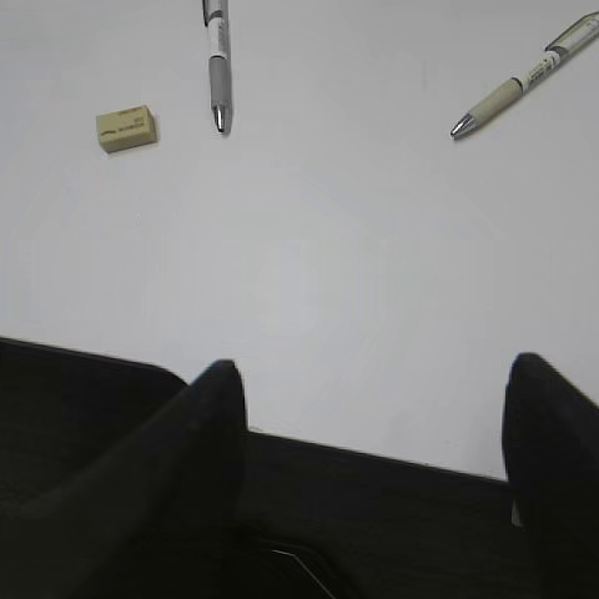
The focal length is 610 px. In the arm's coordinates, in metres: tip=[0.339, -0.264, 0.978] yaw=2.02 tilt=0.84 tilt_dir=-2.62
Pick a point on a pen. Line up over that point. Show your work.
Pen: at (538, 69)
Spot straight below the gripper: (418, 523)
Offset right in the picture: about 0.091 m
Offset up in the picture: about 0.245 m
Picture right, in the arm's axes = (cos(yaw), sin(yaw)) = (cos(2.02), sin(2.02)) = (-0.434, 0.901)
Picture up, in the arm's axes = (-sin(yaw), cos(yaw)) = (-0.901, -0.434)
Move = offset right * picture right + offset up * picture up = 0.091 * (-0.434, 0.901) + 0.245 * (-0.901, -0.434) = (-0.260, -0.024) m
Goal = tip + move = (0.339, -0.264) + (-0.260, -0.024) = (0.079, -0.288) m
Length of the move = sqrt((-0.260)^2 + (-0.024)^2) = 0.261 m
Lined up to begin with (within 0.02 m)? 0.261 >= 0.02, so no
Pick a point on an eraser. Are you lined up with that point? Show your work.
Eraser: at (126, 127)
Spot straight below the gripper: (418, 523)
Offset right in the picture: about -0.163 m
Offset up in the picture: about 0.212 m
Picture right, in the arm's axes = (cos(yaw), sin(yaw)) = (cos(2.02), sin(2.02)) = (-0.434, 0.901)
Picture up, in the arm's axes = (-sin(yaw), cos(yaw)) = (-0.901, -0.434)
Move = offset right * picture right + offset up * picture up = -0.163 * (-0.434, 0.901) + 0.212 * (-0.901, -0.434) = (-0.120, -0.239) m
Goal = tip + move = (0.339, -0.264) + (-0.120, -0.239) = (0.219, -0.503) m
Length of the move = sqrt((-0.120)^2 + (-0.239)^2) = 0.267 m
Lined up (within 0.02 m)? 0.267 >= 0.02, so no
